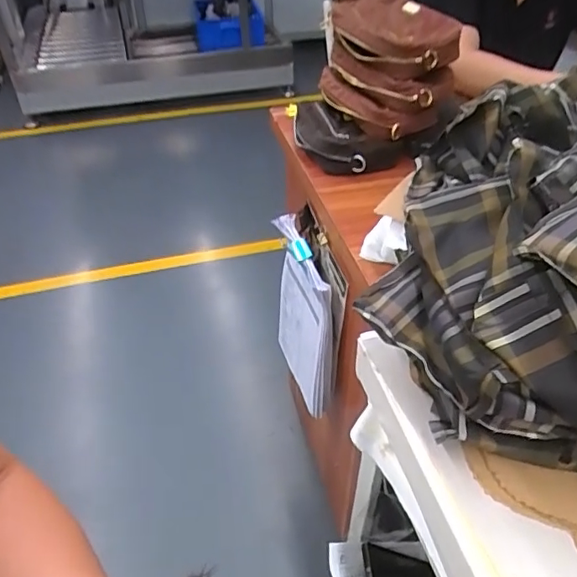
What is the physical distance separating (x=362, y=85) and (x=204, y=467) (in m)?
1.062

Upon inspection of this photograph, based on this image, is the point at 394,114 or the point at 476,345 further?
the point at 394,114

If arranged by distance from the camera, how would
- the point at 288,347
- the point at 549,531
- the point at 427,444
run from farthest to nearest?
the point at 288,347, the point at 427,444, the point at 549,531

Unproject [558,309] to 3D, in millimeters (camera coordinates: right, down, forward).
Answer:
(187, 14, 366)

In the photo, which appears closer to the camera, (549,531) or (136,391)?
(549,531)

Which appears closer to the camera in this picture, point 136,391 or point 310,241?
point 310,241

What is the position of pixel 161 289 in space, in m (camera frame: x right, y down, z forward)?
(-0.412, 0.006, 1.746)

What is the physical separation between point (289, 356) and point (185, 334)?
67.2 centimetres

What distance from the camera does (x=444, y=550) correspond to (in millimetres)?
423

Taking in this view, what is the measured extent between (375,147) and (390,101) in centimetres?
6.5

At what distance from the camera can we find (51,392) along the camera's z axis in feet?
5.129

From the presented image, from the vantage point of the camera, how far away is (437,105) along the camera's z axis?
0.783 m

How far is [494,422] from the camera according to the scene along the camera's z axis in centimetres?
40.2

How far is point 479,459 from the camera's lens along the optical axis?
43.8 centimetres

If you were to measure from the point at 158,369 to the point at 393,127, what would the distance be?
1080 millimetres

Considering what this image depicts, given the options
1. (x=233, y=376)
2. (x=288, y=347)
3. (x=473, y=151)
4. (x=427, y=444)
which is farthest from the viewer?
(x=233, y=376)

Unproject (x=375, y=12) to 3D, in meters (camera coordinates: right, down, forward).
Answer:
(0.138, -0.438, 0.862)

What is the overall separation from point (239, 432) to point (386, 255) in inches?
37.85

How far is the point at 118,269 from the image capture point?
1751 millimetres

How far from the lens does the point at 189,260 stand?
184.3 centimetres

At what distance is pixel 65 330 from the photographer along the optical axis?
64.71 inches

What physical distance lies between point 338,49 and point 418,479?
653 millimetres

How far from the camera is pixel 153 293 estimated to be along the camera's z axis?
1735 mm
